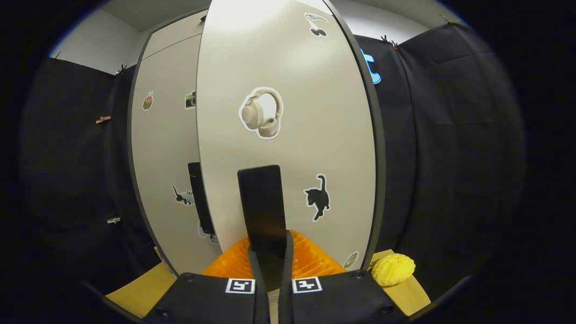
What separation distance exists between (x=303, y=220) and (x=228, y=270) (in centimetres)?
8.7

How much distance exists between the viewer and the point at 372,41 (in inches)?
23.39

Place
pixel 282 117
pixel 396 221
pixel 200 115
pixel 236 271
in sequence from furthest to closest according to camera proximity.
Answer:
1. pixel 396 221
2. pixel 282 117
3. pixel 200 115
4. pixel 236 271

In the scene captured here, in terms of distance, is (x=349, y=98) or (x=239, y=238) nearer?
(x=239, y=238)

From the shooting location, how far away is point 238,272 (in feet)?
0.255

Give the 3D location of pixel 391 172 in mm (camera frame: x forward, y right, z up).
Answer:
(661, 461, -55)

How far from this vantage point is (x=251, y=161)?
0.122 meters

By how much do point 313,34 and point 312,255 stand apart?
0.245 metres

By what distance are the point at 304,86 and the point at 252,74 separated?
0.051 meters

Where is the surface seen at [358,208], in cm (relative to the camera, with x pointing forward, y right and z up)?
(17.6, 8.0, -5.9)

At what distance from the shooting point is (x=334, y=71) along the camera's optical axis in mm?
157

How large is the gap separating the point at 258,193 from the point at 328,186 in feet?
0.258

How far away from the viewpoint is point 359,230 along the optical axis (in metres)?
0.178

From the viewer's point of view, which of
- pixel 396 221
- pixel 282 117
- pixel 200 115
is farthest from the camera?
pixel 396 221

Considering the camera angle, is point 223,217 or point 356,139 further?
point 356,139

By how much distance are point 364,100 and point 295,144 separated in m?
0.108

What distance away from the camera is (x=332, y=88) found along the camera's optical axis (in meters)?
0.156

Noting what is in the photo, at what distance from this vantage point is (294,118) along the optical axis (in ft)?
0.473

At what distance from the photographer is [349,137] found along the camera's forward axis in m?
0.167

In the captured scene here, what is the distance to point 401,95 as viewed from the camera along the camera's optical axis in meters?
0.613

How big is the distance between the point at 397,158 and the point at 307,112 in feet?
2.252

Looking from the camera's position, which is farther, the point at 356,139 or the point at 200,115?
the point at 356,139

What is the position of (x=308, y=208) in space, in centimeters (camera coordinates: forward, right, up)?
(15.2, 1.9, -4.8)
